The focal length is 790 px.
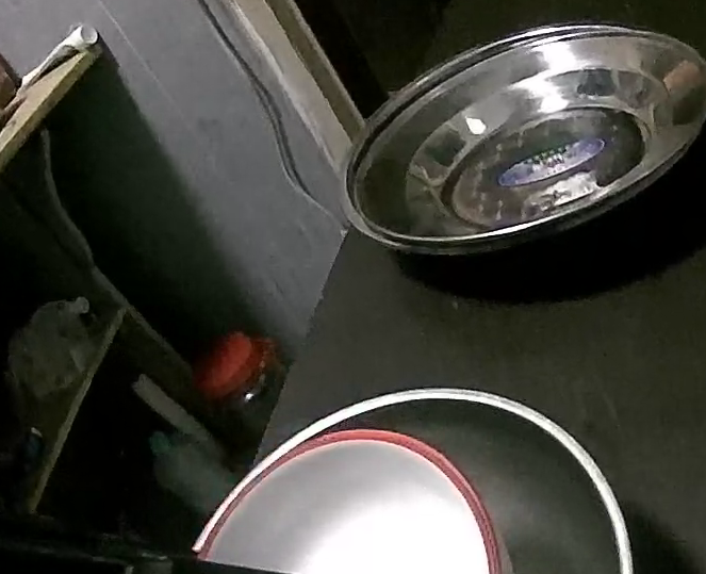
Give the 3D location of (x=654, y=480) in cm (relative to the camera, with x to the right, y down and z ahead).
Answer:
(8.8, 5.5, 21.4)

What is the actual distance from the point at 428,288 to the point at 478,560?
0.600 ft

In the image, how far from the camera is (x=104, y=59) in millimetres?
1063

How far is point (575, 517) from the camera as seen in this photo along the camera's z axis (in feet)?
0.531

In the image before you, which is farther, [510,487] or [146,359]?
[146,359]

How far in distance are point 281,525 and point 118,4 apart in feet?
3.204

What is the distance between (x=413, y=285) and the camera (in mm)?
331

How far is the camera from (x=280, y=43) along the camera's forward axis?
1.008 metres

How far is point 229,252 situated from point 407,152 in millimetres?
951

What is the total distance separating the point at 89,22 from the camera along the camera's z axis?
102.5cm

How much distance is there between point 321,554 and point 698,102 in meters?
0.219

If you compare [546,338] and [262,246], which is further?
[262,246]

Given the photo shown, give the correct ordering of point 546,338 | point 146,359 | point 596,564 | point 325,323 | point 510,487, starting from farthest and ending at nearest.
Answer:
1. point 146,359
2. point 325,323
3. point 546,338
4. point 510,487
5. point 596,564

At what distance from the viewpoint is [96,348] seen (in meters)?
1.206

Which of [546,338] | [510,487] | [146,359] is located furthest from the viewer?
[146,359]

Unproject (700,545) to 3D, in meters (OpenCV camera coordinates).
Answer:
(0.095, 0.068, 0.193)

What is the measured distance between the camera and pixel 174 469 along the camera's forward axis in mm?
1302

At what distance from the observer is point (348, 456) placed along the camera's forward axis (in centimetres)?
17.9

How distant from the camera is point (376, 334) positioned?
0.320 metres

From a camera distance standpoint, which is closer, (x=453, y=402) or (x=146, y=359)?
(x=453, y=402)

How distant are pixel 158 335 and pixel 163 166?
29.7 centimetres

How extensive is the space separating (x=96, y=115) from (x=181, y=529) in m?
0.713

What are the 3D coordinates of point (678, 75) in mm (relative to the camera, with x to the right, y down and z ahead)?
(130, -95, 305)
